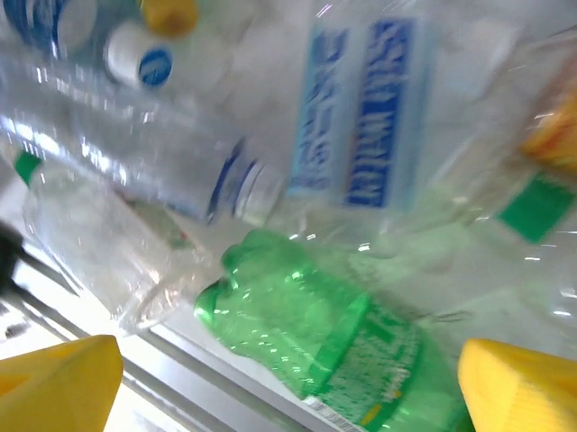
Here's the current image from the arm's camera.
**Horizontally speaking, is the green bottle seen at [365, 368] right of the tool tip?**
yes

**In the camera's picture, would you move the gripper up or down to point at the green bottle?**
down

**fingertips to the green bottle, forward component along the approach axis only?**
approx. 0.04 metres

